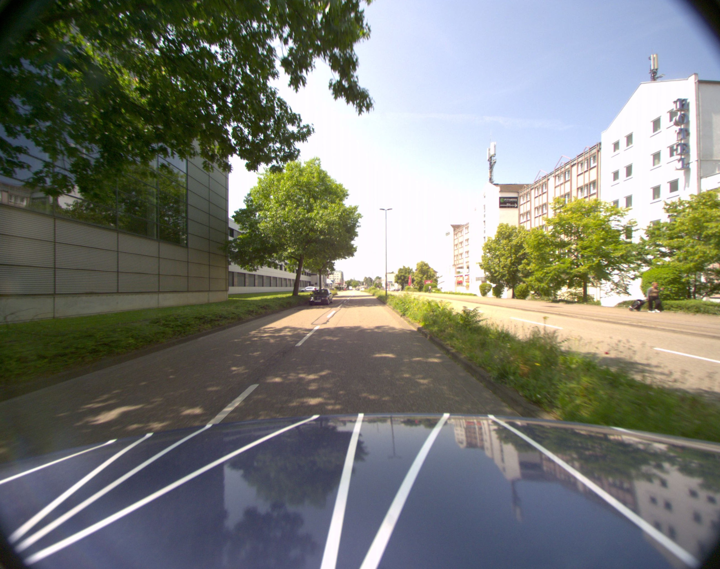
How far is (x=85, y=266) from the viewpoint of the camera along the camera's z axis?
11982 mm

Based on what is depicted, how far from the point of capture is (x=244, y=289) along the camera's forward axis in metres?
40.7

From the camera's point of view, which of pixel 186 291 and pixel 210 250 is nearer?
pixel 186 291

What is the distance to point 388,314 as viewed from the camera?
540 inches

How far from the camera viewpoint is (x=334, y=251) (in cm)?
2568

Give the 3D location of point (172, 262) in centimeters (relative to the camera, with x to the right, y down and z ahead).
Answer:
(-1303, -174, 1748)

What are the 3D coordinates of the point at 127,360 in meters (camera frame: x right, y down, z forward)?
(-5.36, 1.66, 5.78)

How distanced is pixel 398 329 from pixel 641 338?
7.82 metres

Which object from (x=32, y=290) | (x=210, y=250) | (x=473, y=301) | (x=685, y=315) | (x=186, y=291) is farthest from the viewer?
(x=473, y=301)

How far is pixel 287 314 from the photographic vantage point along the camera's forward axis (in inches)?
602

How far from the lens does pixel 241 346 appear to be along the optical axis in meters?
7.43

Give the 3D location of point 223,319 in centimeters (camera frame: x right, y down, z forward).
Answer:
(-562, 130, 1032)

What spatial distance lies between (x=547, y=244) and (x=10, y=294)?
30209 mm

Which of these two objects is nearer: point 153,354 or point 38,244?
point 153,354

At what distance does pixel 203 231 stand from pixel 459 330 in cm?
2189

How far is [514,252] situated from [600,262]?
988cm

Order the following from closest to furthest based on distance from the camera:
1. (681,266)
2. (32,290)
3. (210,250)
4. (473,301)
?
1. (32,290)
2. (681,266)
3. (210,250)
4. (473,301)

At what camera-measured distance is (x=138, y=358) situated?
594 centimetres

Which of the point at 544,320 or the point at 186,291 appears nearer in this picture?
the point at 544,320

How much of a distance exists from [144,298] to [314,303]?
425 inches

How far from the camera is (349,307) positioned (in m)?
18.9

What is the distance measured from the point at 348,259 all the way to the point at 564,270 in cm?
3037

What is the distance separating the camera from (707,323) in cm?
1025
